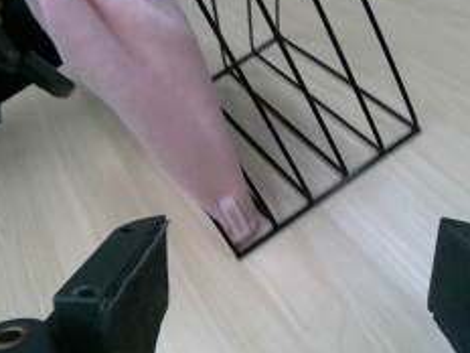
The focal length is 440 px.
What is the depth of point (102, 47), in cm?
20.3
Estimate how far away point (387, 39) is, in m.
0.373
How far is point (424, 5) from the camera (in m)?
0.385
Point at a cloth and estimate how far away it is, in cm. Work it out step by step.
Pixel: (112, 19)
Opposite edges: (120, 114), (195, 43)
Apparent size = √((195 − 120)² + (114 − 43)²) = 103 px
Real size ≈ 5.2 cm
Distance from the camera = focal length × real size / apparent size = 440 × 5.2 / 103 = 22.2 cm
